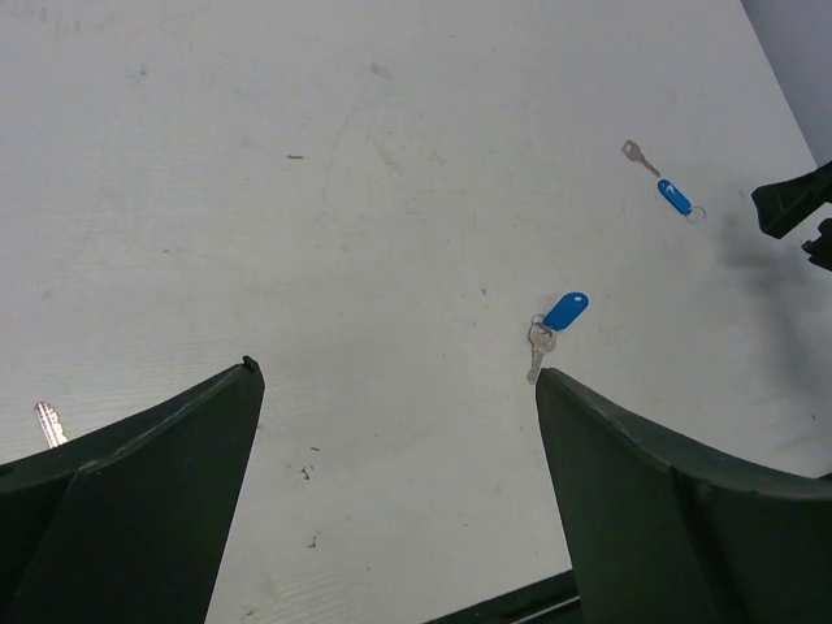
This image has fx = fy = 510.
Check the distance from my fingertips to the blue-capped key at (567, 310). Measure in inches.
11.4 inches

Check the distance from my fingertips to the bare silver key at (536, 358). Measure in inches.
11.5 inches

Check the distance from my fingertips to the lone silver key at (48, 423). Measure in inches.
9.9 inches

